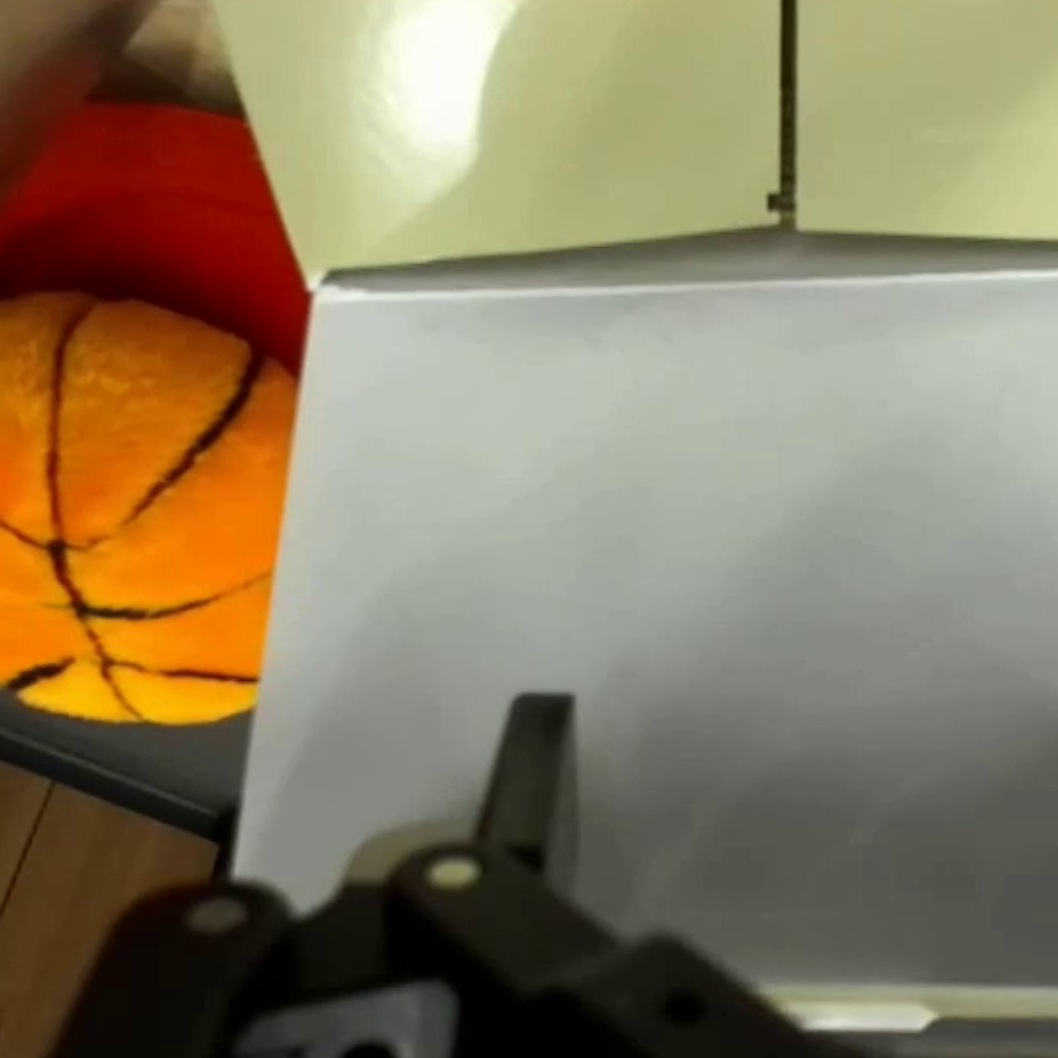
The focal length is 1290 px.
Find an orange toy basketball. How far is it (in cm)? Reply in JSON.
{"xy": [87, 419], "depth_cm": 35.0}
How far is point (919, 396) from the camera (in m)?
0.19
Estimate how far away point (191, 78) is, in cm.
34.6
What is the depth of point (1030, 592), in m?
0.18
